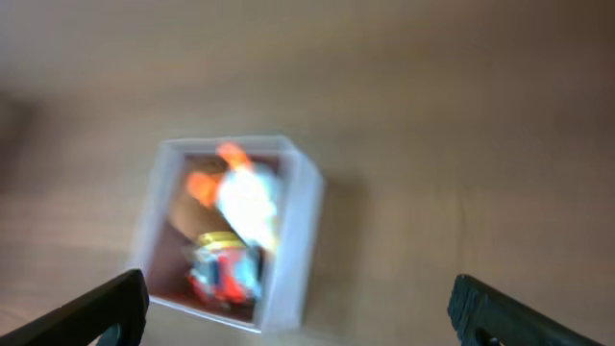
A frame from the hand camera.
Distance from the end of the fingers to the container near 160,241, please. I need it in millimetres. 367 mm
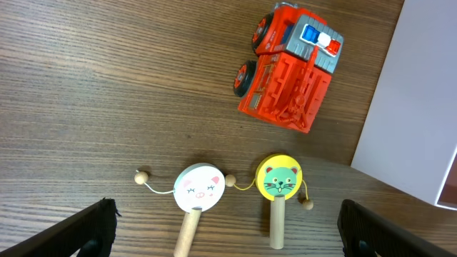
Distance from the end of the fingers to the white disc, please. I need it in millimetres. 122 mm
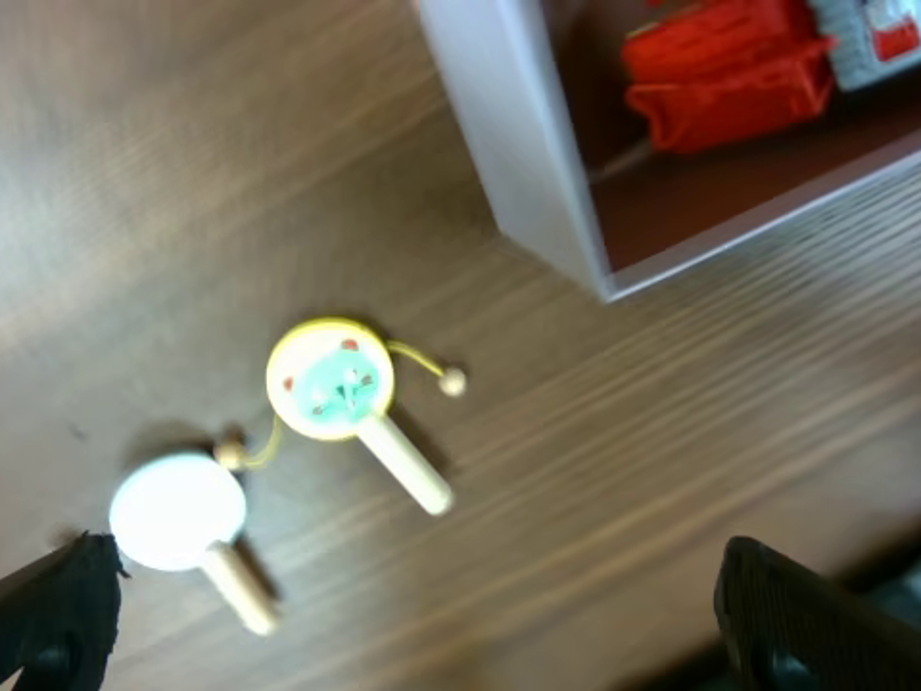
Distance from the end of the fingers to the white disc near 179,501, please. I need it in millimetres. 182 mm
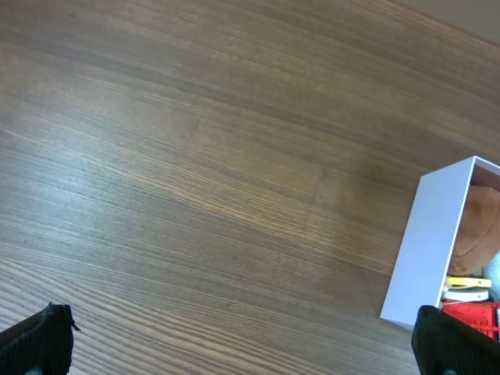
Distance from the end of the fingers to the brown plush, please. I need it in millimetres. 365 mm
